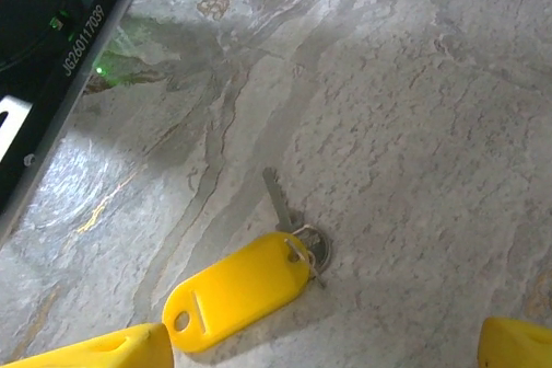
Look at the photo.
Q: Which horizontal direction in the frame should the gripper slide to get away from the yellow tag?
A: right
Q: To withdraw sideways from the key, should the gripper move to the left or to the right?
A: right
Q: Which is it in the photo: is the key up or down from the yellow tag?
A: up
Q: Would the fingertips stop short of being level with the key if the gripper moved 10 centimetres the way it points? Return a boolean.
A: False
